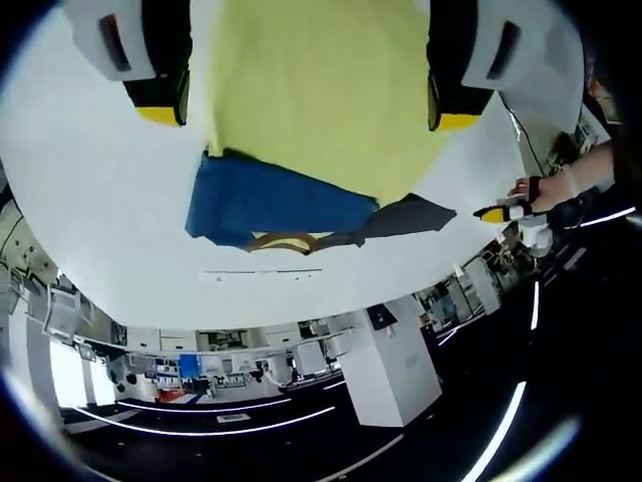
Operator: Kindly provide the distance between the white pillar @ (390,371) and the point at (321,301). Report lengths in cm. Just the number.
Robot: 240.0
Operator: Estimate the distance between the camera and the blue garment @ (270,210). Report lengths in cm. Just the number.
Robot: 29.9
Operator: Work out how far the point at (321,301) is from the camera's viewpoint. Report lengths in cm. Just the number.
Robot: 81.1
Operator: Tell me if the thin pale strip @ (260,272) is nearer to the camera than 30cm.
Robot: nope
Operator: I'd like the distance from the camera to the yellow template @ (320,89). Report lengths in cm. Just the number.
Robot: 18.4
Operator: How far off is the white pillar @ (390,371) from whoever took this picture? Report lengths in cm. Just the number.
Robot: 220.7
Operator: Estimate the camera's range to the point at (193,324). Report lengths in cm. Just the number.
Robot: 71.0
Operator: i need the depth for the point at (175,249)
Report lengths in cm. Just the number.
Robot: 31.6
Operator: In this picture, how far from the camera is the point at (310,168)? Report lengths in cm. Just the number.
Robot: 26.6
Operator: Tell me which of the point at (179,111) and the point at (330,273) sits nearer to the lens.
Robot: point at (179,111)
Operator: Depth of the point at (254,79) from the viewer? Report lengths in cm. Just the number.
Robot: 15.8
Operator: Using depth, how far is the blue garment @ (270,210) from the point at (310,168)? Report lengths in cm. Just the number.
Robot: 8.4
